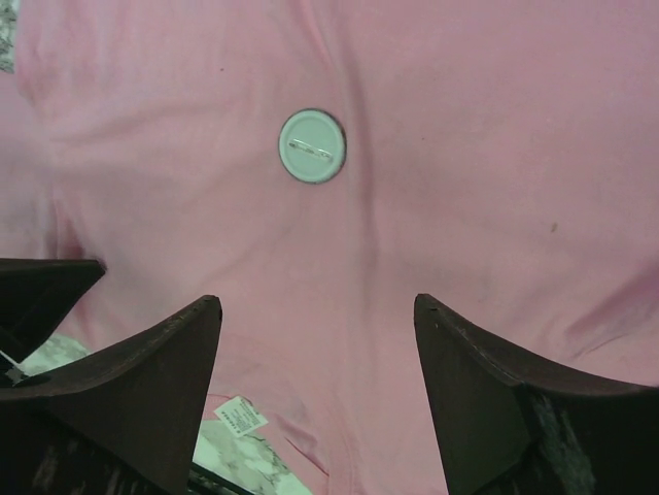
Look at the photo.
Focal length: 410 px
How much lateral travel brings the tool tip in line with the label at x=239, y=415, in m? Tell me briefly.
Laterally, the label at x=239, y=415 lies away from the gripper tips by 0.068 metres left.
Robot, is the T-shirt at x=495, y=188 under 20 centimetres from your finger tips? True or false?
true
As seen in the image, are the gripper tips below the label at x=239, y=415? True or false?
False.
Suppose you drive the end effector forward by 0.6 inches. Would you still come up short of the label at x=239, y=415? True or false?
true
